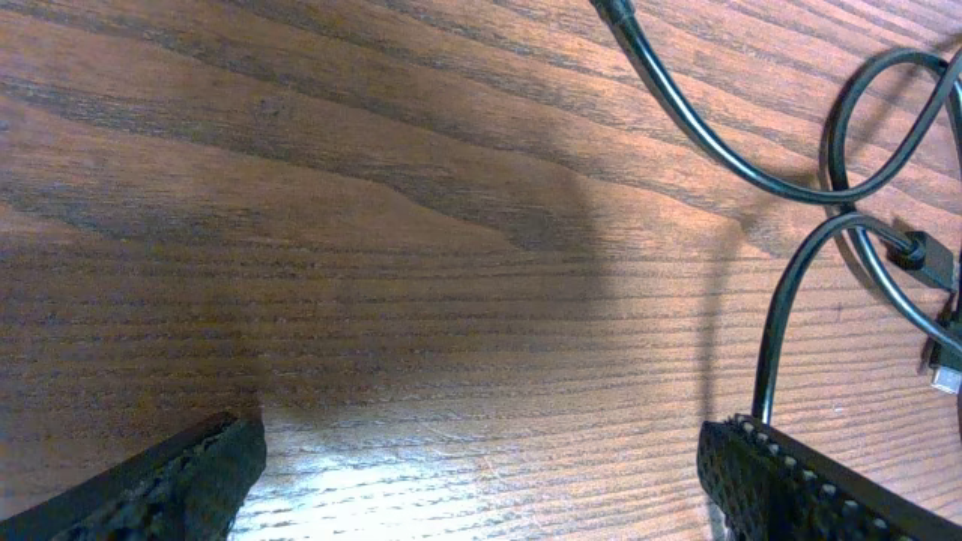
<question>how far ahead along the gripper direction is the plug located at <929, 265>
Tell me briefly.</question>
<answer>Looks like 9.0 centimetres.</answer>
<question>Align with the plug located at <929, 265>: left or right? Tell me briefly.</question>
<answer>Right, as far as I can tell.</answer>
